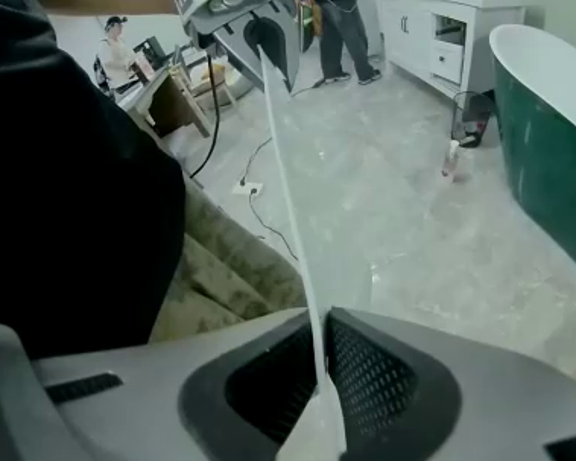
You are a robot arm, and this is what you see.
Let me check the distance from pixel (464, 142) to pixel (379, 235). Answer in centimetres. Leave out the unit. 81.5
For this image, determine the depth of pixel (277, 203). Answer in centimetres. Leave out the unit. 139.3
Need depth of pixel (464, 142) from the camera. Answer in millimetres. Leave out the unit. 1070
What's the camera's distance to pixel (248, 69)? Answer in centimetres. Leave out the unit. 21.9
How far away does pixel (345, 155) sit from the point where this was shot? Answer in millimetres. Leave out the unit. 1395
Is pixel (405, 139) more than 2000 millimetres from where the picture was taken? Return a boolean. False
